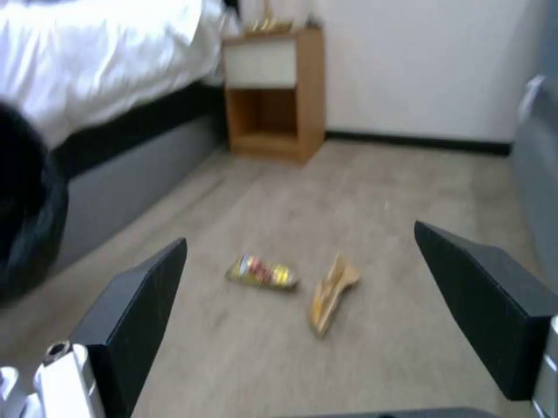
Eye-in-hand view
Point (151, 125) or point (48, 233), which one's closer? -> point (48, 233)
I want the one farther from the camera, point (199, 55) or point (30, 245). -> point (199, 55)
At what distance from the camera does point (324, 37) appear? -> 139.0 cm
Check: point (331, 177) nearer than 300 cm to camera? Answer yes or no. -> yes
From where this photo was taken, how far away is point (201, 143)? -> 141.8 cm
How far from point (201, 143) is point (30, 245)? -> 99.0 cm
In the actual world, point (331, 177) is how far from point (48, 233)? -> 94.7 cm
